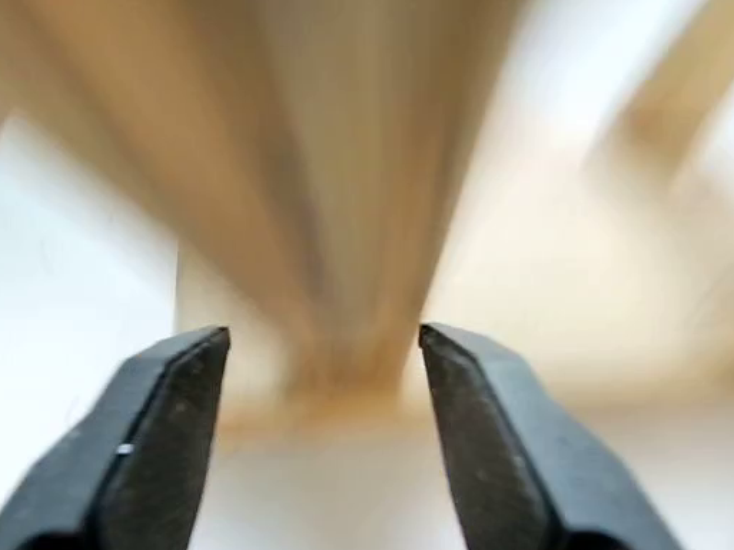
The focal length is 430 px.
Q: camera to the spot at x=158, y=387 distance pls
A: 6.5 cm
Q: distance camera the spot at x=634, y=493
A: 5.6 cm
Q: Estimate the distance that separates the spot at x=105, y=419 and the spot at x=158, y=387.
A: 0.8 cm
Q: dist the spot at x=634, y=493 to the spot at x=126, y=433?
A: 6.8 cm
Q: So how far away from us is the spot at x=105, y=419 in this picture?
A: 5.9 cm
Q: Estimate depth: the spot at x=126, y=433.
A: 5.7 cm
